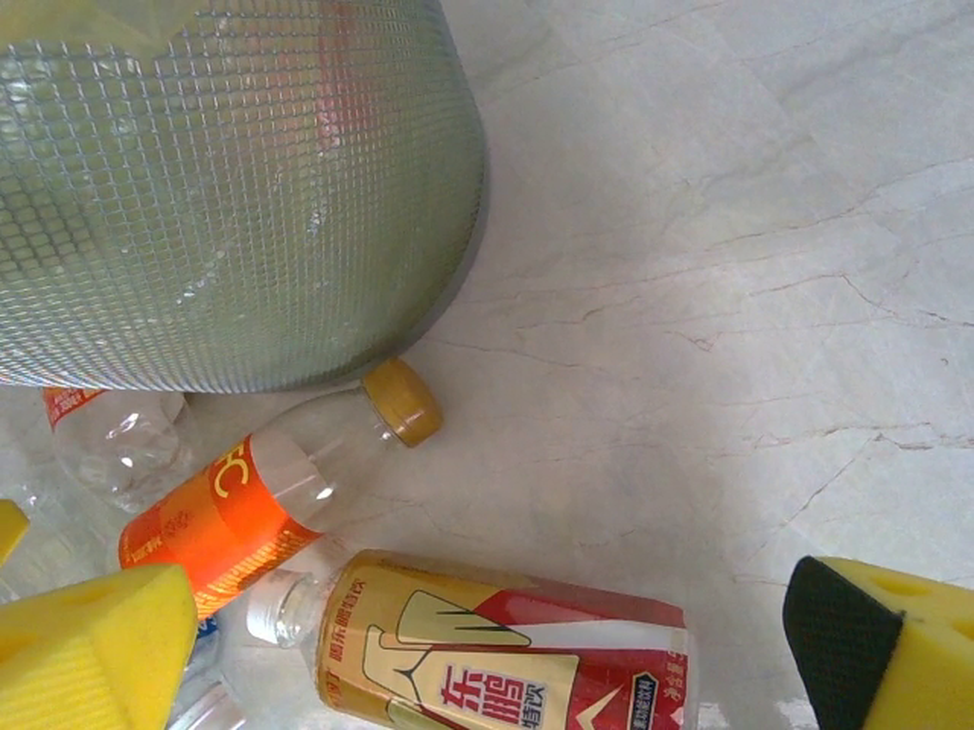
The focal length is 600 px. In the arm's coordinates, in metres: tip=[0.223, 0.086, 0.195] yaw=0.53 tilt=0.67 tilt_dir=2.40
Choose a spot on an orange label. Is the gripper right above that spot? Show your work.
Orange label: at (218, 525)
Spot straight below the gripper: (583, 511)
Gap right in the picture ≈ -0.148 m
Gap up in the picture ≈ -0.003 m
Picture right, in the arm's axes = (cos(yaw), sin(yaw)) = (cos(0.53), sin(0.53)) = (0.863, 0.506)
Picture up, in the arm's axes = (-sin(yaw), cos(yaw)) = (-0.506, 0.863)
Move = gap right × picture right + gap up × picture up = -0.148 × (0.863, 0.506) + (-0.003) × (-0.506, 0.863) = (-0.126, -0.077) m
Target = tip + move = (0.223, 0.086) + (-0.126, -0.077) = (0.097, 0.009) m
Distance to move = √((-0.126)² + (-0.077)²) = 0.148 m
Lined up (within 0.02 m)? 0.148 ≥ 0.02, so no
